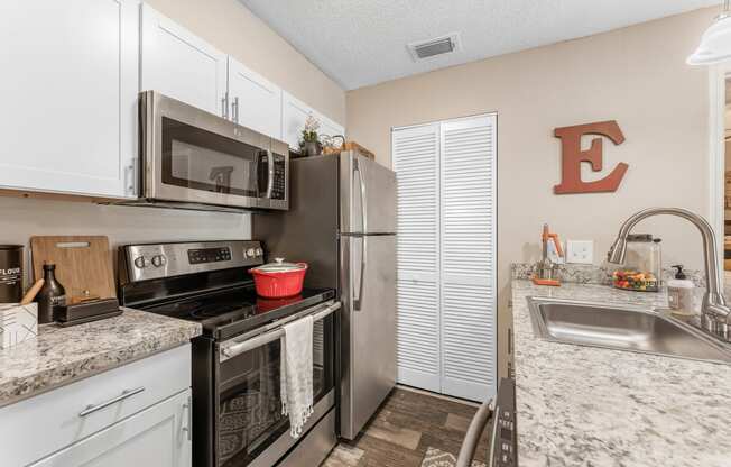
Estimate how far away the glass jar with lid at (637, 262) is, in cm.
181.4
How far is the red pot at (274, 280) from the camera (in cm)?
155.6
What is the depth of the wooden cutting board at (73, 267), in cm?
120.2
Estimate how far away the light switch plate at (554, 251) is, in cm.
204.5
